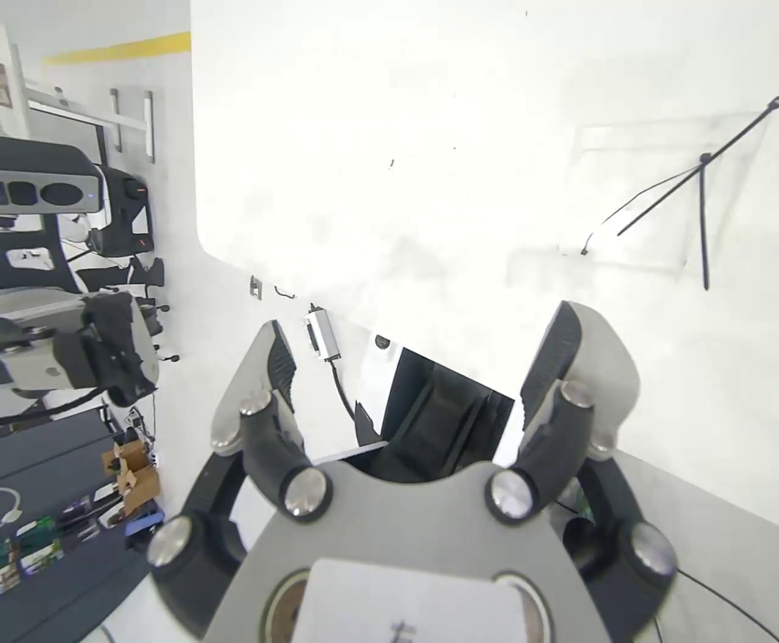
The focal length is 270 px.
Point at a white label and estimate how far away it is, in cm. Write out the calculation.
Pixel: (350, 601)
Edge pixels: (303, 600), (521, 600)
Apparent span = 521 - 303 = 218 px
Real span ≈ 3.7 cm
Depth = focal length * real span / apparent span = 270 * 3.7 / 218 = 4.6 cm
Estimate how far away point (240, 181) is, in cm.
47.5
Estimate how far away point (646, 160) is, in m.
0.204
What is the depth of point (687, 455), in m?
0.218
